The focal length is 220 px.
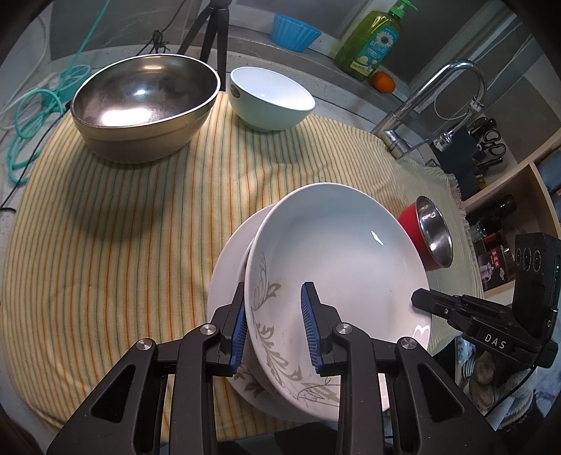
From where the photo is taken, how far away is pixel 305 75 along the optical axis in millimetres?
382

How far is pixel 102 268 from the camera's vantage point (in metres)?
0.13

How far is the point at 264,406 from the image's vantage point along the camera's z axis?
11.4 centimetres

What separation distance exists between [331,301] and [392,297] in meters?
0.07

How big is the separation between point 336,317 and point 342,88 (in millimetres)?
532

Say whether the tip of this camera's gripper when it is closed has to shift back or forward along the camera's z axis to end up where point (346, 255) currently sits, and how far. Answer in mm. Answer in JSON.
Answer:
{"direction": "forward", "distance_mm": 43}

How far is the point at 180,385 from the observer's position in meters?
0.05

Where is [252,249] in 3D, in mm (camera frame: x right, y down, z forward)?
(-12, 8, 111)

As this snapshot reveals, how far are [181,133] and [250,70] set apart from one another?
15.9 centimetres

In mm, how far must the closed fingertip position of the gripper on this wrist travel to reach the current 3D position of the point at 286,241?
33

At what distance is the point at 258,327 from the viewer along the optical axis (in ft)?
0.35

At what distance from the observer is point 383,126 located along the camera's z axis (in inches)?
14.70

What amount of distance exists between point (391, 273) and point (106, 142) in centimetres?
26.5

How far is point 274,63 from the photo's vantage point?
352 mm

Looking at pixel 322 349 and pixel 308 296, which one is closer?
pixel 322 349

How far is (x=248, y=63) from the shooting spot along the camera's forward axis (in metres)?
0.34

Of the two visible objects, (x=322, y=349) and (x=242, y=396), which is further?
(x=242, y=396)

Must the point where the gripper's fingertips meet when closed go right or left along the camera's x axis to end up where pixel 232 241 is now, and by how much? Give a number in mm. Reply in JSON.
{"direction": "left", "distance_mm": 31}

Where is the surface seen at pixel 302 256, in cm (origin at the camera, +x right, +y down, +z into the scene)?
(1.8, 1.7, 15.2)

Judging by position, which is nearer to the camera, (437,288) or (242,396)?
(242,396)

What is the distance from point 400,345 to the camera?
0.06 m

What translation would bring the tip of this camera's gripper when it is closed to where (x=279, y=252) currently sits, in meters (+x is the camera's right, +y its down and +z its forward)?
(0.002, -0.022, 0.008)

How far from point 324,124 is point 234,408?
40.2 centimetres

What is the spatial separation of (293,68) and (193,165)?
1.189 feet

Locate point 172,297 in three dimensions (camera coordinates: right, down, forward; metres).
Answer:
(-0.080, 0.050, 0.147)

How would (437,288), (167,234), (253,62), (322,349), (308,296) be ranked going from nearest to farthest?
1. (322,349)
2. (308,296)
3. (167,234)
4. (437,288)
5. (253,62)

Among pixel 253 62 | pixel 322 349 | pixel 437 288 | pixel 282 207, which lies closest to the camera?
pixel 322 349
